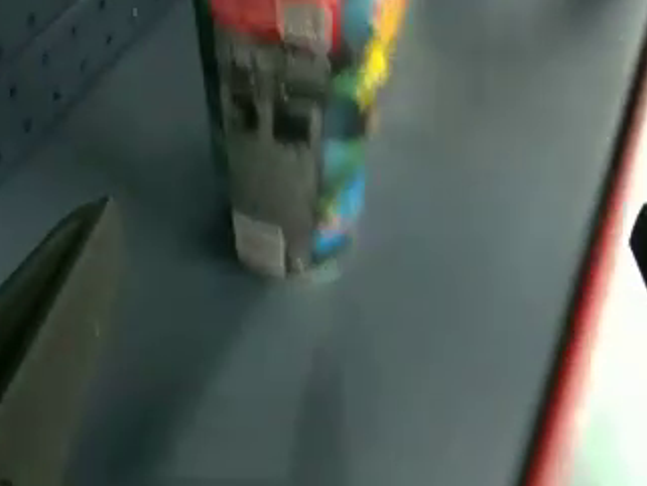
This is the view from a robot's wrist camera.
does pixel (335,259) sit closer to the lens than pixel (412,37) does
(yes/no)
yes
Note to self: check how much farther pixel (456,202) is from the camera than pixel (289,146). Report lengths in millimeters. Just the number.
102
Pixel (508,172) is how far from the camera in millimeters? Just the number.
359
Quick one: depth of pixel (585,376) in millimeters? Just the number.
300
